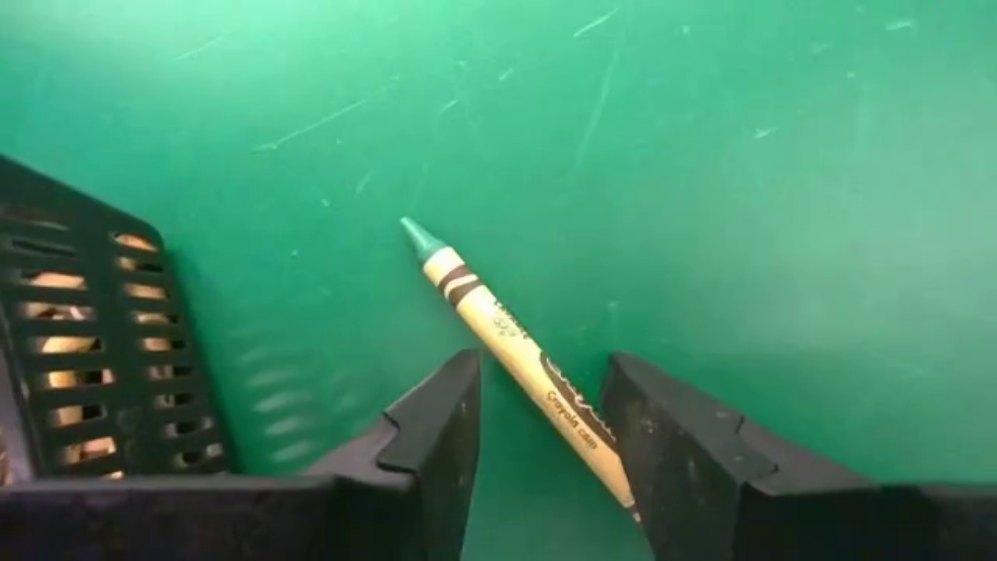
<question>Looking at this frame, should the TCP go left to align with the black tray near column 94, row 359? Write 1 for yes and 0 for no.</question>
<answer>1</answer>
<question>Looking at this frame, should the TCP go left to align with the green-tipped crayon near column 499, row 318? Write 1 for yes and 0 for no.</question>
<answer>1</answer>
